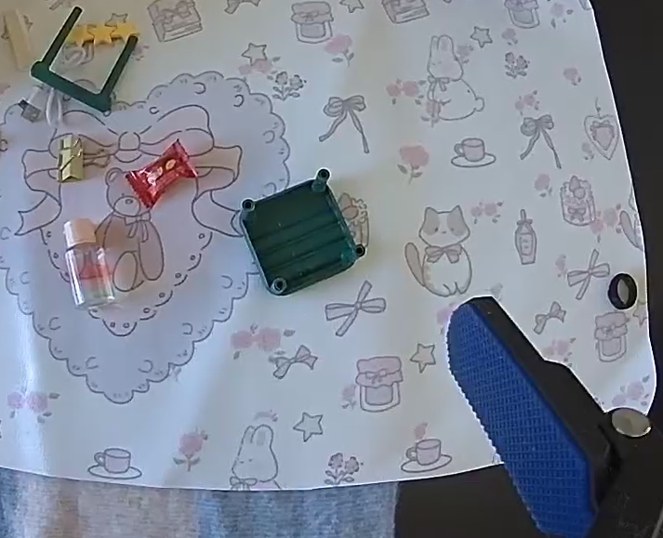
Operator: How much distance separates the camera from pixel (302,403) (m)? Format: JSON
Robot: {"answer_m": 0.291}
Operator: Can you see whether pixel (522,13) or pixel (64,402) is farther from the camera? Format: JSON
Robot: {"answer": "pixel (522,13)"}
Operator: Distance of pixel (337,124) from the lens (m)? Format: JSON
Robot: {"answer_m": 0.311}
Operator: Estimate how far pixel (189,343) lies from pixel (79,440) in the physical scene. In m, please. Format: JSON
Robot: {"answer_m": 0.080}
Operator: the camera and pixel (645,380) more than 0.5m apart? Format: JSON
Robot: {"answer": false}
